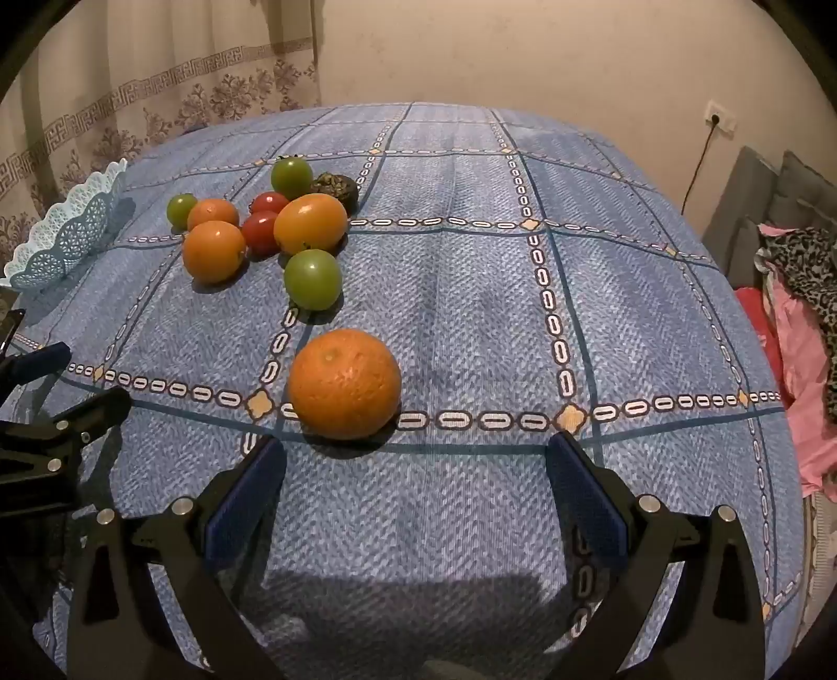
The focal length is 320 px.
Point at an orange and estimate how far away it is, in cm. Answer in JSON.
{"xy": [344, 378], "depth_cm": 9.6}
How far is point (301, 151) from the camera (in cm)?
28.0
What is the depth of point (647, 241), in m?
0.19
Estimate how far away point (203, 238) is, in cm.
14.4
